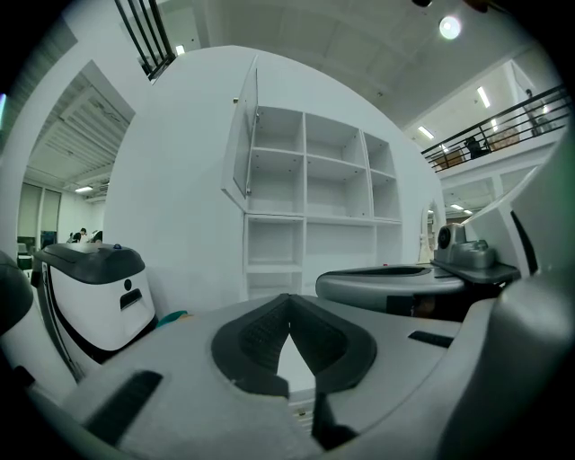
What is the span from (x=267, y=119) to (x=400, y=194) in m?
1.001

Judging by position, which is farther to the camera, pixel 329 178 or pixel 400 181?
pixel 400 181

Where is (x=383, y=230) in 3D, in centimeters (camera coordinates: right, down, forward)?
(73.0, 1.8, 90.7)

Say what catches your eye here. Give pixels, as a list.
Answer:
- door [244,135]

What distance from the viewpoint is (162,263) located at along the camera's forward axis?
684 mm

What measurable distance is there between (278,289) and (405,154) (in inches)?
74.96

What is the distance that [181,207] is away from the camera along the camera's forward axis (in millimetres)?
725

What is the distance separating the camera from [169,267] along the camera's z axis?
0.692m

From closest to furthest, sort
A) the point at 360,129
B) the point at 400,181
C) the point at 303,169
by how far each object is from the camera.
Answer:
the point at 303,169
the point at 360,129
the point at 400,181

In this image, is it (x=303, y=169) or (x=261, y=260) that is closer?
(x=303, y=169)

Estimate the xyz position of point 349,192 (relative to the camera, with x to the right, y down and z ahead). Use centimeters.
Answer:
(43.1, -24.7, 88.2)

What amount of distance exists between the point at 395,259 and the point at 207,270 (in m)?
1.243

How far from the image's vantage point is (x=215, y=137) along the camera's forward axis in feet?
2.552

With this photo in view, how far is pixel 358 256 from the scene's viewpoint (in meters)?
0.933

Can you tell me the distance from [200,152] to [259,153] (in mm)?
481

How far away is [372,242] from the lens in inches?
37.90

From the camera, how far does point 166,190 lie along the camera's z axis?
2.326 feet

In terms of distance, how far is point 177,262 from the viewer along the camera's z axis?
70.6 cm
